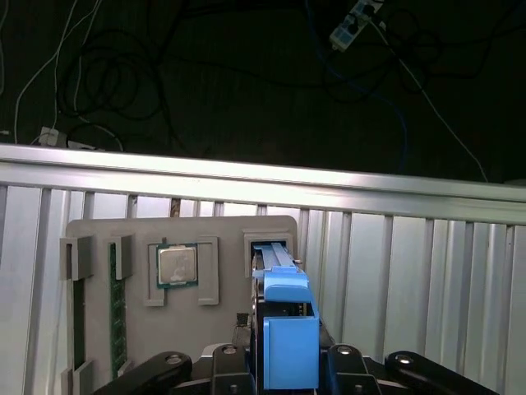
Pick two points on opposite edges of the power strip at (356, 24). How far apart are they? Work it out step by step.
Actual size ≈ 7.2 cm
Edge pixels: (346, 16), (362, 29)
Apparent size = sqrt((362 - 346)^2 + (29 - 16)^2) = 21 px
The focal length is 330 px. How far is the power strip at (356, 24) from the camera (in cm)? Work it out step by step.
Distance = focal length * actual size / apparent size = 330 * 7.2 / 21 = 113.1 cm
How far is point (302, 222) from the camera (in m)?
0.30
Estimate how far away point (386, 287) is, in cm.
30.5
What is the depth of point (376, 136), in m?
1.16
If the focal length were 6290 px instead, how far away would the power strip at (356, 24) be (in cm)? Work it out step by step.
Distance = focal length * actual size / apparent size = 6290 * 7.2 / 21 = 2156.6 cm
